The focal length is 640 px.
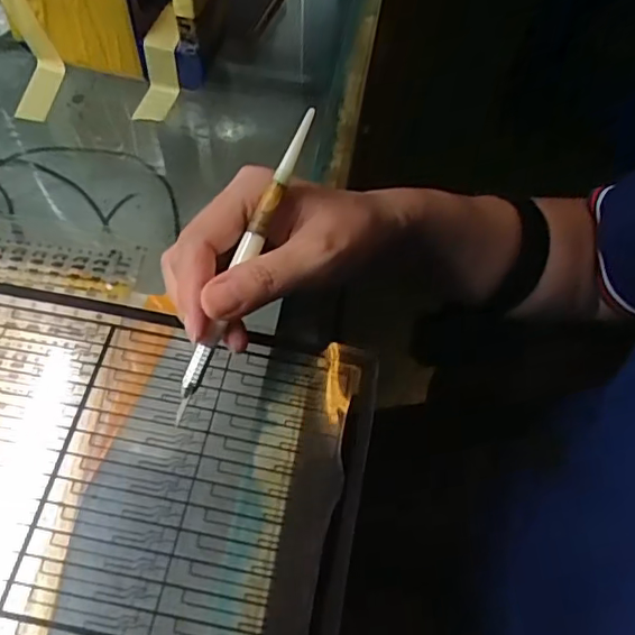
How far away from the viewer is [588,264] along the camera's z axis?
418 mm

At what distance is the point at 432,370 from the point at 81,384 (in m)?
0.233

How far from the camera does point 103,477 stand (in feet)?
0.931

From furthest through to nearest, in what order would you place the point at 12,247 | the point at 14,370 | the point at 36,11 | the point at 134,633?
1. the point at 36,11
2. the point at 12,247
3. the point at 14,370
4. the point at 134,633

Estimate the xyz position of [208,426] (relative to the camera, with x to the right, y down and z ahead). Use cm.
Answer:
(-5.1, 5.1, 29.9)

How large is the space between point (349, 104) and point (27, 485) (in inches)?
11.71

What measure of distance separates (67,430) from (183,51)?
24.4cm

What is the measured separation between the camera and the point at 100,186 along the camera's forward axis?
1.969 ft

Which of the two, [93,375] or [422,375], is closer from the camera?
[93,375]

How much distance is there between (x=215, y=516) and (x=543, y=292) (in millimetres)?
251

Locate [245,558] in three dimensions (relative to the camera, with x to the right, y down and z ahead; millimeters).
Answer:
(-31, 103, 273)

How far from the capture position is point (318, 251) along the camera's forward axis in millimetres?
279

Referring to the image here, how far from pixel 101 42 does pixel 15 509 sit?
11.50 inches

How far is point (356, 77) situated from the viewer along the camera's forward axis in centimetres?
43.4

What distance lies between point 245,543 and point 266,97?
515 millimetres

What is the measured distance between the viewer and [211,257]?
0.913 feet

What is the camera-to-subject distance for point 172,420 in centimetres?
29.9

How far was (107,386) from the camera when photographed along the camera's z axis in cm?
30.7

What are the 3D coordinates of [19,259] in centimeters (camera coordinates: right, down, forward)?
(-16.0, -3.1, 34.2)

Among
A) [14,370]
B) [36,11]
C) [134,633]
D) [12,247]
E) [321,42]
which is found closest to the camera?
[134,633]

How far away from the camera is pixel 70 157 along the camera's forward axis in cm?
59.7

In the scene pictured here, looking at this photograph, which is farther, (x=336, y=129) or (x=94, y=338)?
(x=336, y=129)

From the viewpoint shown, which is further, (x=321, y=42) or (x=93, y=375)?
(x=321, y=42)
